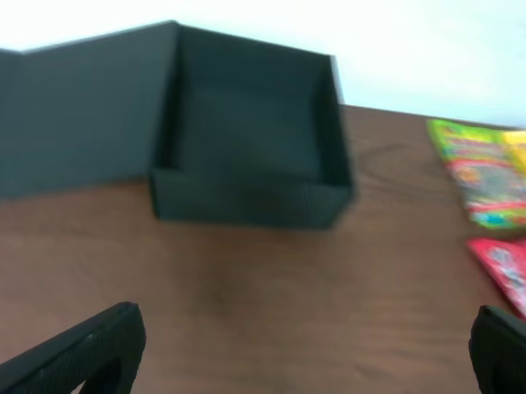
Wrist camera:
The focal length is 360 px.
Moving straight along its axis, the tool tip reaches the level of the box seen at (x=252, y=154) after 32.4cm.
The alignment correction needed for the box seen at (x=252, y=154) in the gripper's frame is 6.2cm left and 6.7cm down.
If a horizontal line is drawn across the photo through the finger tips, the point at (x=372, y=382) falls below it.
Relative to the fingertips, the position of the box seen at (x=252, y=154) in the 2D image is higher.
